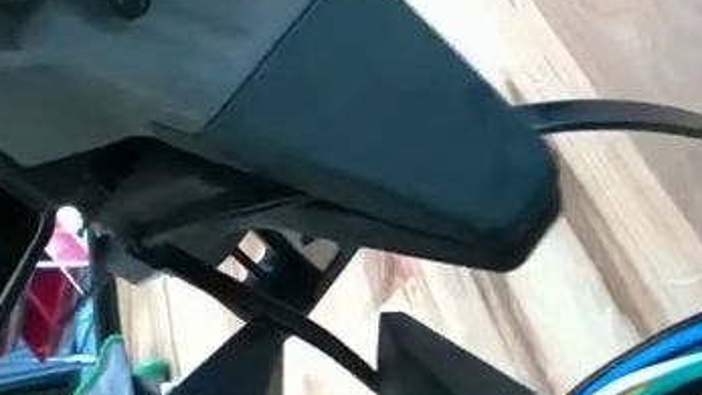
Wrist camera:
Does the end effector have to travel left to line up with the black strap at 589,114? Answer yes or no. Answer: No
